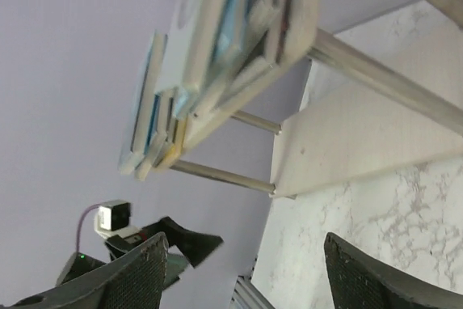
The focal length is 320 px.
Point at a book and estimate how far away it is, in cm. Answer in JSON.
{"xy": [134, 147], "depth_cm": 47.7}
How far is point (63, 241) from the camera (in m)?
0.769
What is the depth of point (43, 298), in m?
0.077
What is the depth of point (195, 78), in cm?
24.3
